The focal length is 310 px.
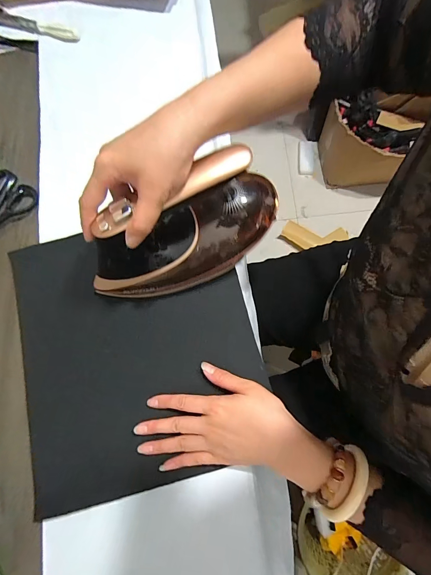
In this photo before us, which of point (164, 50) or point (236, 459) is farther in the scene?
point (164, 50)

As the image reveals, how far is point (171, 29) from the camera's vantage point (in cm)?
61.9

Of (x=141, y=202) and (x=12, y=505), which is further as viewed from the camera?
(x=12, y=505)

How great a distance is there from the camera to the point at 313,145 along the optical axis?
1.242m

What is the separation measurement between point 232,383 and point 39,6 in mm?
752

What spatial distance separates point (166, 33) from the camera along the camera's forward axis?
619 millimetres

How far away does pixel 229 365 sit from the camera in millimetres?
392

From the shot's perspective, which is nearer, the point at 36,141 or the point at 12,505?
the point at 12,505

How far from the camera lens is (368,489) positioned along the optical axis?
28.4 centimetres

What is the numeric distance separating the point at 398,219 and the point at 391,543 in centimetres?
31.5

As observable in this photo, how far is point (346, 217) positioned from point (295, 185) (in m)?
0.248

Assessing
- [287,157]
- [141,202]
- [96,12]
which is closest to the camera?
[141,202]

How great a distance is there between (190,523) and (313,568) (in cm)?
55.5

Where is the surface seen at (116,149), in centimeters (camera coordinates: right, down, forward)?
(-8.2, -11.9, 28.6)

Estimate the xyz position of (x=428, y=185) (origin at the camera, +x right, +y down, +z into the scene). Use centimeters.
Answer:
(16.2, -7.6, 22.1)

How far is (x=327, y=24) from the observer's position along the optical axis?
286 mm

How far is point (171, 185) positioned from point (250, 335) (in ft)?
0.675

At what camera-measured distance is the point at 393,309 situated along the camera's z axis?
24.4 centimetres

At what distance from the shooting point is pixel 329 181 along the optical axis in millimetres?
1232

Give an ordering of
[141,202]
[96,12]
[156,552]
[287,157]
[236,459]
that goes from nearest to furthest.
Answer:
[141,202] → [236,459] → [156,552] → [96,12] → [287,157]

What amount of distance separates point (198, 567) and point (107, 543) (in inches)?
4.59

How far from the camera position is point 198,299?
1.380 feet

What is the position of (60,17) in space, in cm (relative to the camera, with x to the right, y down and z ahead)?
(-26.6, -47.5, 60.5)
